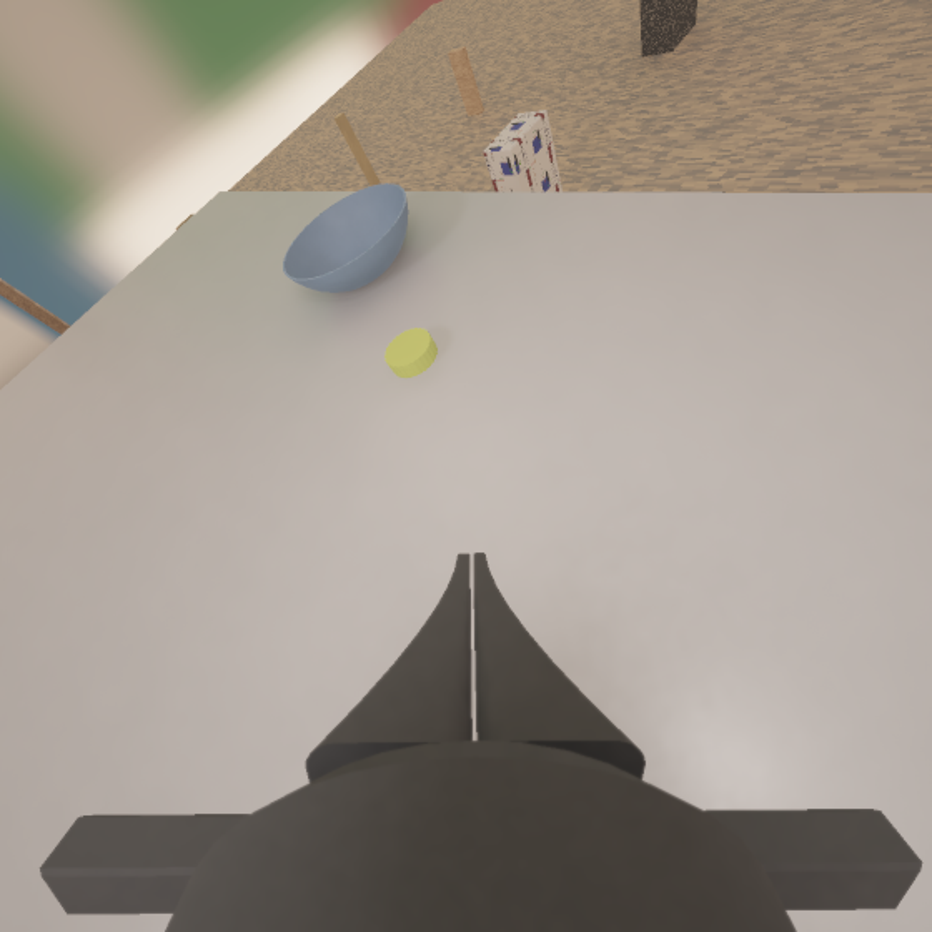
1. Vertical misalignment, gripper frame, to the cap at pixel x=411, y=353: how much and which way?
14 mm up
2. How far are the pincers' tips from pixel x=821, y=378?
293 mm
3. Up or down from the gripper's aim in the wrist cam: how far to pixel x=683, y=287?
74 mm up
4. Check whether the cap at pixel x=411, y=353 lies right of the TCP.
no
